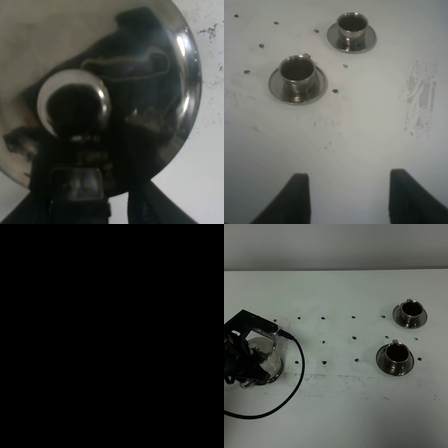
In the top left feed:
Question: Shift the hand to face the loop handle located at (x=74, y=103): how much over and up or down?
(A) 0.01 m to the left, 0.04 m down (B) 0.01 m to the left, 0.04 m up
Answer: (B)

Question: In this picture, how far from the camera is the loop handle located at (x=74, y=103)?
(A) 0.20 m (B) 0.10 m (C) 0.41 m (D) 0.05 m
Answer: (B)

